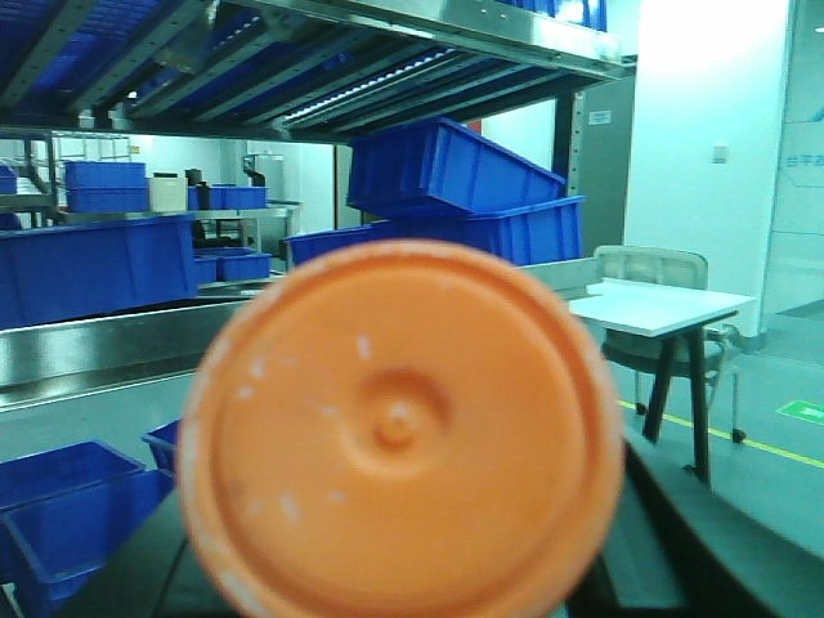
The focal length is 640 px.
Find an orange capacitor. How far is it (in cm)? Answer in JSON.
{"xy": [402, 447], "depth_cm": 7.7}
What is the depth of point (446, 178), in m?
1.328
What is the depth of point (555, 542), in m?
0.071
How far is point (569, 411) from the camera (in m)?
0.076
